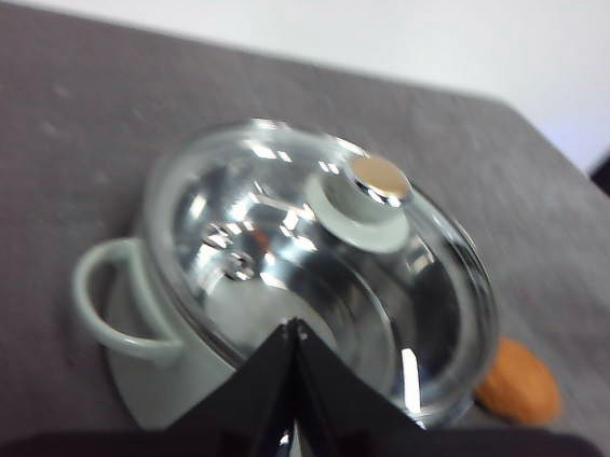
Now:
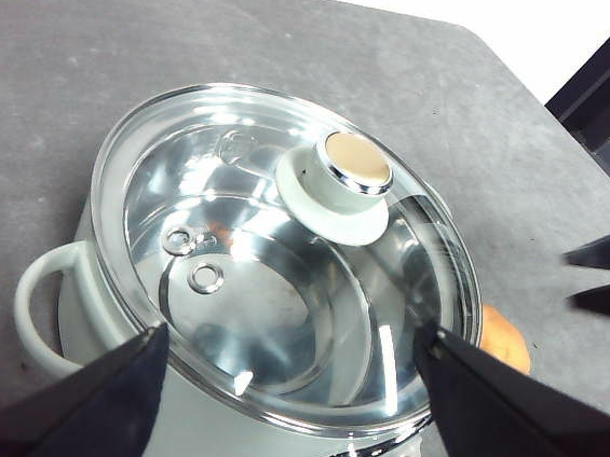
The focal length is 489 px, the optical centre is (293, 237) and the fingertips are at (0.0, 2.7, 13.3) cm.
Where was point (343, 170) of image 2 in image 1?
[366, 183]
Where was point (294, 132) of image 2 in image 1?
[324, 163]
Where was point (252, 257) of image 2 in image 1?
[281, 283]
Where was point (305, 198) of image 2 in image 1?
[332, 211]
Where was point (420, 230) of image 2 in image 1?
[436, 246]
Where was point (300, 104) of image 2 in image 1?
[332, 139]
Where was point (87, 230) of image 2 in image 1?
[140, 231]
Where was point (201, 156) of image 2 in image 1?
[241, 187]
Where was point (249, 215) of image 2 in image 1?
[281, 243]
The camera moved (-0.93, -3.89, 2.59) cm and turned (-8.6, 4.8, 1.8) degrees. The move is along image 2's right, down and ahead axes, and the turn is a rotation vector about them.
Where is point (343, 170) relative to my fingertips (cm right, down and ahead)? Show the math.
In image 1: (366, 183)
Lens distortion: small
With the camera's turn undone = (366, 183) rotated by (8.6, -4.8, -1.8) degrees = (323, 106)
Disparity in y = 106 − 170 = -64 px
Pixels from centre = 106 − 237 = -131 px
Depth = (focal length × move down − pixels from centre × move ahead) / disparity = (489 × (-3.89) − (-131) × 2.59) / (-64) = (-1902.21 − (-339.29)) / (-64) = -1562.92 / (-64) = 24.4 cm
Right of the camera = (x − centre x) × depth / focal length = (343 − 293) × 24.4 / 489 = 2.5 cm
Down from the camera = (y − centre y) × depth / focal length = (170 − 237) × 24.4 / 489 = -3.3 cm
Offset = (right, down, depth) − fingertips = (2.5, -3.3, 24.4) − (0.0, 2.7, 13.3) = (2.5, -6.0, 11.1) cm
If I closed now, would that point be between the fingertips? no
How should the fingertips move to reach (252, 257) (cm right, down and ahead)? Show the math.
In image 1: (281, 283)
Lens distortion: small
With the camera's turn undone = (281, 283) rotated by (8.6, -4.8, -1.8) degrees = (240, 210)
Disparity in y = 210 − 257 = -47 px
Pixels from centre = 210 − 237 = -27 px
Depth = (focal length × move down − pixels from centre × move ahead) / disparity = (489 × (-3.89) − (-27) × 2.59) / (-47) = (-1902.21 − (-69.93)) / (-47) = -1832.28 / (-47) = 39.0 cm
Right of the camera = (x − centre x) × depth / focal length = (252 − 293) × 39.0 / 489 = -3.3 cm
Down from the camera = (y − centre y) × depth / focal length = (257 − 237) × 39.0 / 489 = 1.6 cm
Offset = (right, down, depth) − fingertips = (-3.3, 1.6, 39.0) − (0.0, 2.7, 13.3) = (-3.3, -1.1, 25.7) cm
If I closed now, would that point be between the fingertips? no
